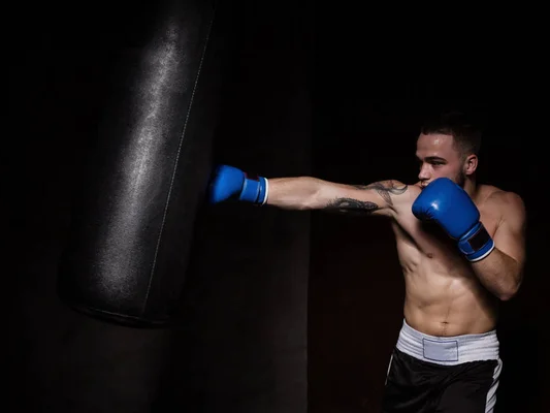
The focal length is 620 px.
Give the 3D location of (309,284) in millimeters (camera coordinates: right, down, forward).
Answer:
(220, 504, 4030)

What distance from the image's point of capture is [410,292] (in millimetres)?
2822

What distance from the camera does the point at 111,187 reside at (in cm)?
201

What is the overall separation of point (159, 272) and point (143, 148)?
1.32 ft

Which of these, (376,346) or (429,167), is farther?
(376,346)

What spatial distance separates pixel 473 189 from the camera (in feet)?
9.27

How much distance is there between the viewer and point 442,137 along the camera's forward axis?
2.65 meters

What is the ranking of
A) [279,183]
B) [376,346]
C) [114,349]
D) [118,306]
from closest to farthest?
[118,306] < [279,183] < [114,349] < [376,346]

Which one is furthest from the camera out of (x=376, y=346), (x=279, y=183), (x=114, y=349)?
(x=376, y=346)

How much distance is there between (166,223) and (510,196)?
1617 millimetres

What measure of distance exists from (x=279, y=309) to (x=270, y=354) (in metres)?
0.28

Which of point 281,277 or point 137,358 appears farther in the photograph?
point 281,277

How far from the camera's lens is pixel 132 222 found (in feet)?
6.53

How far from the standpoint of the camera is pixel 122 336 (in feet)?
10.6

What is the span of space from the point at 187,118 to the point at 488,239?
1221 millimetres

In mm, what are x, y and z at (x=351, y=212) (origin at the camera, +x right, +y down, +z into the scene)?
(322, 24, 2628)

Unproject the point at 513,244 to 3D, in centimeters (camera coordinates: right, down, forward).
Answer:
(99, 16, 259)

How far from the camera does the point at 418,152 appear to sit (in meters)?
2.69

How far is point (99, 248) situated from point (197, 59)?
0.69m

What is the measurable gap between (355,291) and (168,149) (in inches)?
83.8

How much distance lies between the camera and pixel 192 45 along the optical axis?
2021 millimetres

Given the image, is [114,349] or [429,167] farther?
[114,349]

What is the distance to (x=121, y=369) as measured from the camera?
127 inches
